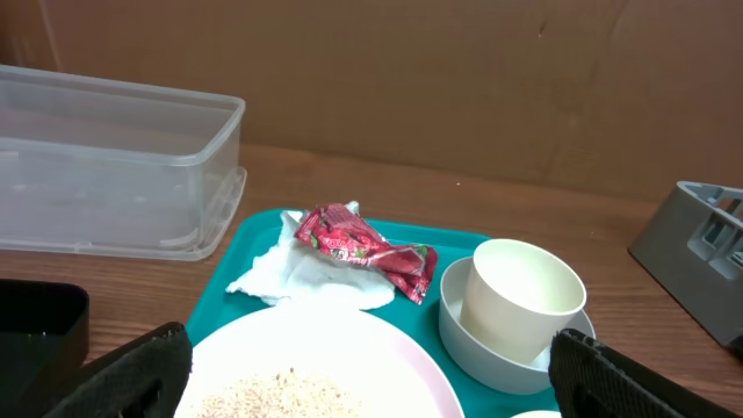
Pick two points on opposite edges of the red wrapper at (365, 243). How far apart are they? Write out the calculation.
True span ≈ 13.5 cm
Endpoints: (307, 213), (431, 278)
Span in the image = sqrt((431 - 307)^2 + (278 - 213)^2) = 140 px
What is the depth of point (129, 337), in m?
0.271
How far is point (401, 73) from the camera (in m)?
0.546
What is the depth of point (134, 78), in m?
0.548
